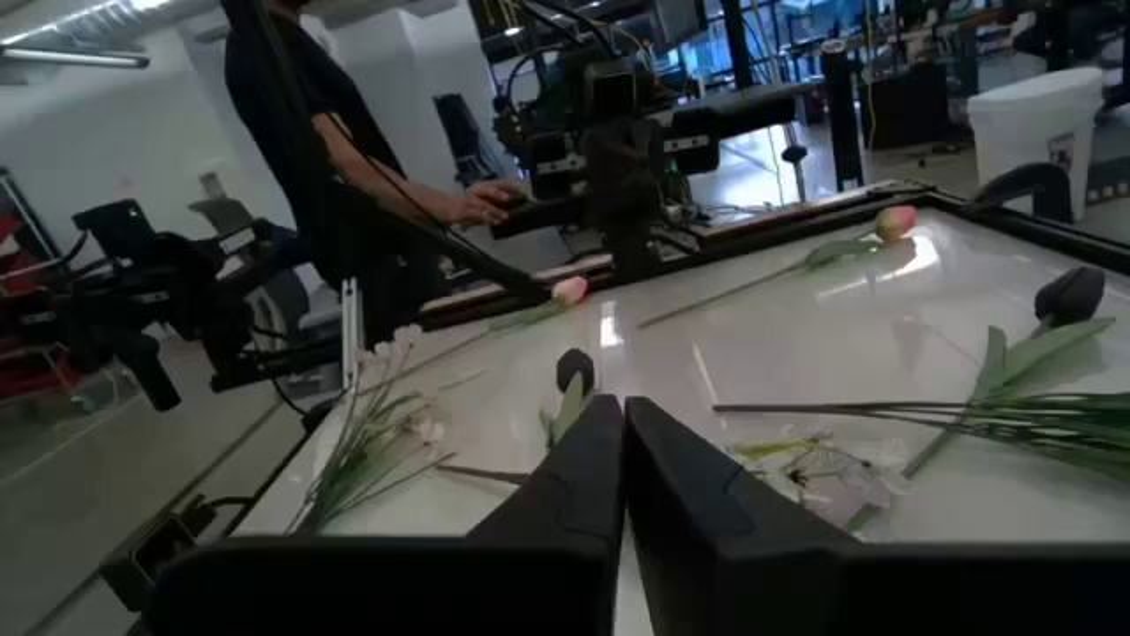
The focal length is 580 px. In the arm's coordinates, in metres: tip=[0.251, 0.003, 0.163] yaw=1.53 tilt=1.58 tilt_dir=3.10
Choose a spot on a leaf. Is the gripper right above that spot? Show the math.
Leaf: at (1062, 338)
Going straight down, the gripper lands: below the image
Gap right in the image ≈ 0.266 m
Gap up in the image ≈ 0.241 m
Image right, in the arm's axes = (cos(yaw), sin(yaw)) = (cos(1.53), sin(1.53)) = (0.041, 0.999)
Image up, in the arm's axes = (-sin(yaw), cos(yaw)) = (-0.999, 0.041)
Move = gap right × image right + gap up × image up = 0.266 × (0.041, 0.999) + 0.241 × (-0.999, 0.041) = (-0.230, 0.276) m
Target = tip + move = (0.251, 0.003) + (-0.230, 0.276) = (0.021, 0.279) m
Length of the move = √((-0.230)² + 0.276²) = 0.359 m
Lined up (within 0.02 m)? 0.359 ≥ 0.02, so no
